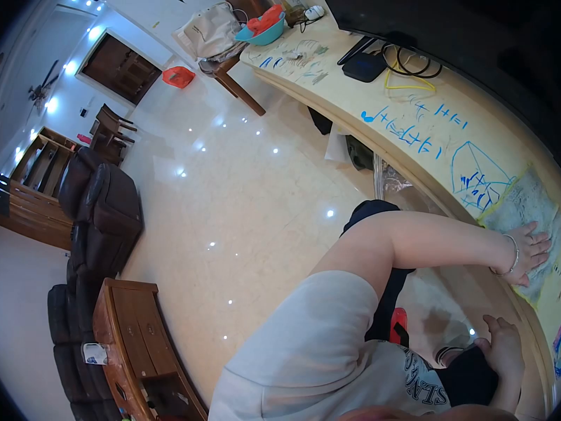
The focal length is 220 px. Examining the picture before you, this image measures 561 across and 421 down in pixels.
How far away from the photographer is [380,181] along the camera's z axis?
760mm

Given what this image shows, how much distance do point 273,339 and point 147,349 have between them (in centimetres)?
130.7

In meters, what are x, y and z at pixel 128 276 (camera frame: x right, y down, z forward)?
(-1.480, 0.632, 1.638)

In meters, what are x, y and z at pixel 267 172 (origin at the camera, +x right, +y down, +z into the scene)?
(-0.068, -0.199, 1.123)

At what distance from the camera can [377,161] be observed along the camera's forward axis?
2.421 ft

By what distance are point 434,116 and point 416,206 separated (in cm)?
46.4

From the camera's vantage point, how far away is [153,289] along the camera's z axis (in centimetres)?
133.5

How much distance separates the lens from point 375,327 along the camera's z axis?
306 mm

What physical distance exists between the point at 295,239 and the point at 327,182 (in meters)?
0.292

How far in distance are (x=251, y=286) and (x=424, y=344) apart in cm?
80.8

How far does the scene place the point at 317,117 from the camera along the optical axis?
3.429 feet

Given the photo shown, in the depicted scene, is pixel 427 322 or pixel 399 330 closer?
pixel 399 330

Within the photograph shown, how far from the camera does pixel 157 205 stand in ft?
5.531

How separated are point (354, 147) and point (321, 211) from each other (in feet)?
0.996

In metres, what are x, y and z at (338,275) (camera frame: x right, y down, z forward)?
(0.058, 0.065, 0.204)

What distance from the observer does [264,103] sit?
1.328 metres

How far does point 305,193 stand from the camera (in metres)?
0.973

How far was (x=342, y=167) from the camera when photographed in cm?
91.7

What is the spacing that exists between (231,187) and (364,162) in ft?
2.512
